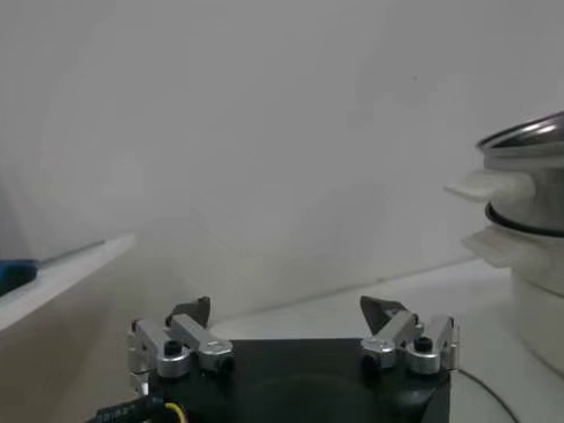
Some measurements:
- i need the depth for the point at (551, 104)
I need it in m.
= 0.62
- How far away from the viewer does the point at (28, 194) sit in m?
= 0.67
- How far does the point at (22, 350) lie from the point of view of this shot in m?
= 0.74
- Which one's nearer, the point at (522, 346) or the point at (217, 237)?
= point at (522, 346)
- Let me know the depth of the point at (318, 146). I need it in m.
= 0.64
